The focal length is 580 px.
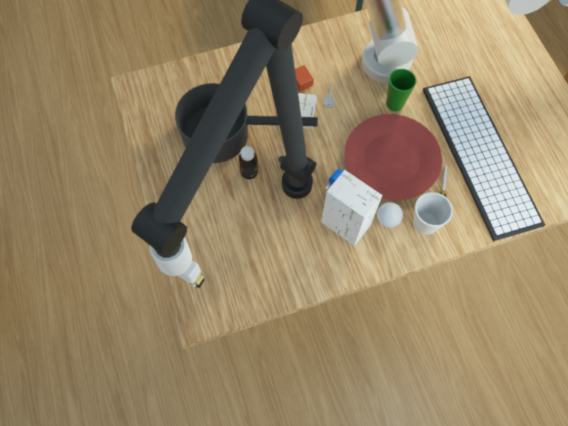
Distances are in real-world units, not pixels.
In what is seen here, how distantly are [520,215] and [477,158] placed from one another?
0.557ft

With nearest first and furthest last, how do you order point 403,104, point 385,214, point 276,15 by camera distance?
point 276,15, point 385,214, point 403,104

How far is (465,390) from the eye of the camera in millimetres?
2084

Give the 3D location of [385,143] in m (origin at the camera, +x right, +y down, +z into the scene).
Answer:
(0.252, -0.172, 1.442)

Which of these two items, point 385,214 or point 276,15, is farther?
point 385,214

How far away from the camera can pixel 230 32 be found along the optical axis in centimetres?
269.2

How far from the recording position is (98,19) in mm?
2717

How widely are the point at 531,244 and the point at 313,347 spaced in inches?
37.69

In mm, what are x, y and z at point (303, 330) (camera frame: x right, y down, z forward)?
(73, 435, 2163)

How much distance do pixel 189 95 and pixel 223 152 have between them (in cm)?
16.5

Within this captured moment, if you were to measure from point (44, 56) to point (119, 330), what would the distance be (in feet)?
4.35

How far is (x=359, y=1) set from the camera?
237.1cm

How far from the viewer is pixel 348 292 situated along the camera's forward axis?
4.270ft

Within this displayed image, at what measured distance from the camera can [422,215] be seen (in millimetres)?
1369

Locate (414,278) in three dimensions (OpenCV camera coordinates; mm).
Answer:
(501, 251, 2244)

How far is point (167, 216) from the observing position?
33.00 inches

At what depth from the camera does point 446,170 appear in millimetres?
1407

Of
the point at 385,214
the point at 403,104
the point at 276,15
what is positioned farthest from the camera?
the point at 403,104

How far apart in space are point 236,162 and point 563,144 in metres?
0.81

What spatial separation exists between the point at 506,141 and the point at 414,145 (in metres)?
0.23

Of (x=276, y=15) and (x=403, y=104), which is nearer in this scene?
(x=276, y=15)

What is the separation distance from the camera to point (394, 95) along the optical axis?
1.41 meters

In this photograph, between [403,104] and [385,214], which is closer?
[385,214]
